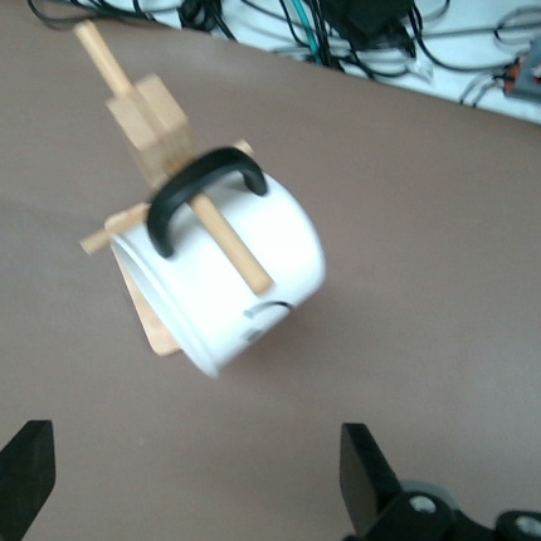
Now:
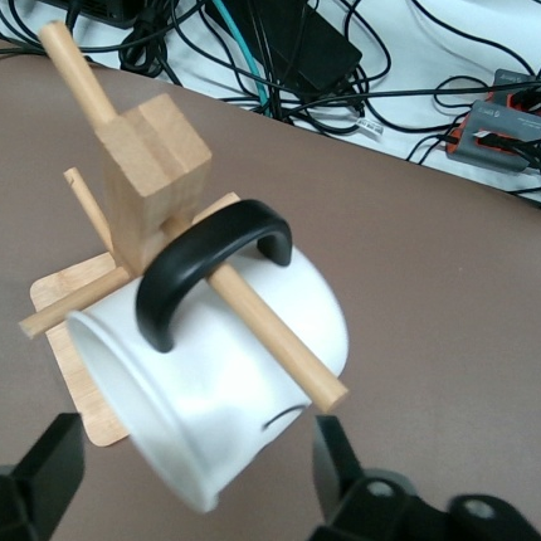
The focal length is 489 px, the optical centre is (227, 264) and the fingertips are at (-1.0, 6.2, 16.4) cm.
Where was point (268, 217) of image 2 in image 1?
[237, 158]
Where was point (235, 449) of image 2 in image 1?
[226, 331]
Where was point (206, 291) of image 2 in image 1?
[194, 214]
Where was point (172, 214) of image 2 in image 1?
[170, 160]
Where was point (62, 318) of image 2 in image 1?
[109, 241]
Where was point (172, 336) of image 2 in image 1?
[173, 248]
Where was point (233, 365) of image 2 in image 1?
[217, 269]
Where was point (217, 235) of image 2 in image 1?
[193, 173]
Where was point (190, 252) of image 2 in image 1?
[176, 186]
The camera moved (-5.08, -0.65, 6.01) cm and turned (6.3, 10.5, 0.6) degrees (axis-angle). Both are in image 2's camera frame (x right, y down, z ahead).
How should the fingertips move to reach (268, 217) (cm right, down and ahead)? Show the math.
Match in image 1: (237, 158)
Lens distortion: small
Without the rotation = (237, 158) rotated by (-6.3, -10.5, -0.6) degrees = (146, 213)
Disparity in x = 146 - 268 = -122 px
Pixels from centre = 146 - 227 = -81 px
Depth = (focal length * move right - pixels from centre * move ahead) / disparity = (489 * (-5.08) - (-81) * 6.01) / (-122) = (-2484.12 - (-486.81)) / (-122) = -1997.31 / (-122) = 16.4 cm
Right of the camera = (x - centre x) * depth / focal length = (268 - 227) * 16.4 / 489 = 1.4 cm
Down from the camera = (y - centre y) * depth / focal length = (217 - 264) * 16.4 / 489 = -1.6 cm
Offset = (right, down, depth) - fingertips = (1.4, -1.6, 16.4) - (-1.0, 6.2, 16.4) = (2.4, -7.8, 0.0) cm
Between the fingers? no
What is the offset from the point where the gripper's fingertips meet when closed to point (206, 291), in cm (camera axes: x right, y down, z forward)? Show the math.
Match in image 1: (194, 214)
Lens distortion: small
Without the rotation = (194, 214) rotated by (-6.3, -10.5, -0.6) degrees = (102, 268)
Disparity in x = 102 - 206 = -104 px
Pixels from centre = 102 - 227 = -125 px
Depth = (focal length * move right - pixels from centre * move ahead) / disparity = (489 * (-5.08) - (-125) * 6.01) / (-104) = (-2484.12 - (-751.25)) / (-104) = -1732.87 / (-104) = 16.7 cm
Right of the camera = (x - centre x) * depth / focal length = (206 - 227) * 16.7 / 489 = -0.7 cm
Down from the camera = (y - centre y) * depth / focal length = (291 - 264) * 16.7 / 489 = 0.9 cm
Offset = (right, down, depth) - fingertips = (-0.7, 0.9, 16.7) - (-1.0, 6.2, 16.4) = (0.3, -5.3, 0.3) cm
Between the fingers? no
